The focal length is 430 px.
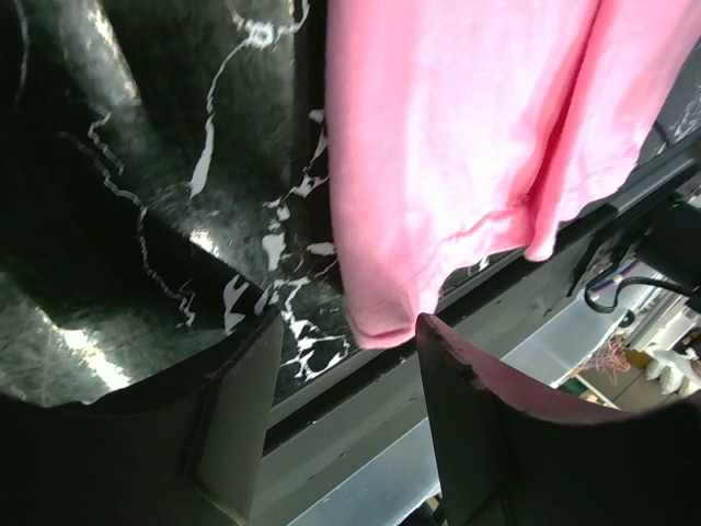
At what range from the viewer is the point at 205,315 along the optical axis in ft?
0.43

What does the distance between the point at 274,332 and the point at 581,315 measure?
0.47 metres

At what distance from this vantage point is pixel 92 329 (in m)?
0.11

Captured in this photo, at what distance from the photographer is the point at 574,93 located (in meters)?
0.16

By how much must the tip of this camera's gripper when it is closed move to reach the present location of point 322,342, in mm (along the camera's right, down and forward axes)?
(-11, 13, 34)

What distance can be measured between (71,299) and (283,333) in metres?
0.07

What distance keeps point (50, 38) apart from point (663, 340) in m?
1.54

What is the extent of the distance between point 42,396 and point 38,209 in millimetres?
57

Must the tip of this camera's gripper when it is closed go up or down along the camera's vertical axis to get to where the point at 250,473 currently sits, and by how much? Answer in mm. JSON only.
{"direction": "down", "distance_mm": 37}

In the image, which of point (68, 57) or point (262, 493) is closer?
point (68, 57)

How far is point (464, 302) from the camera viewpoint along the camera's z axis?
269mm

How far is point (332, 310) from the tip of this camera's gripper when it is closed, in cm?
2.4

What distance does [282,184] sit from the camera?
117 mm

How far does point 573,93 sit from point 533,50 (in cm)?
3.6

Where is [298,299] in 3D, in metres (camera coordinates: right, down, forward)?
(-0.019, 0.012, 0.154)

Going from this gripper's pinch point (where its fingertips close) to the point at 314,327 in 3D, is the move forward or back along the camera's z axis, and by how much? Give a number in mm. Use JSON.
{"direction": "forward", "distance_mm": 23}

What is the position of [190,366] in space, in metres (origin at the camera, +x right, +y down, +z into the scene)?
(-0.035, 0.022, 0.093)

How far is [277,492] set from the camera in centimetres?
25.4

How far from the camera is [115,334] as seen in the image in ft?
0.37

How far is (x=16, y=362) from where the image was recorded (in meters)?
0.10

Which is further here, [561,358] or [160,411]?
[561,358]

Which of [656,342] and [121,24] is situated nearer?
[121,24]

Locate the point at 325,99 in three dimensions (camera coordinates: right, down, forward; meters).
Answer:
(-0.006, -0.040, 0.103)

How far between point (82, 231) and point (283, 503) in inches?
9.46

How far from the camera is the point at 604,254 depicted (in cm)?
35.3

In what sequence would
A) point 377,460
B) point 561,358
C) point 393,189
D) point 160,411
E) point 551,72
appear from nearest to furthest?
point 160,411
point 393,189
point 551,72
point 377,460
point 561,358

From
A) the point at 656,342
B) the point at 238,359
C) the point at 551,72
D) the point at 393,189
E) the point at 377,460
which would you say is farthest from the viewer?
the point at 656,342
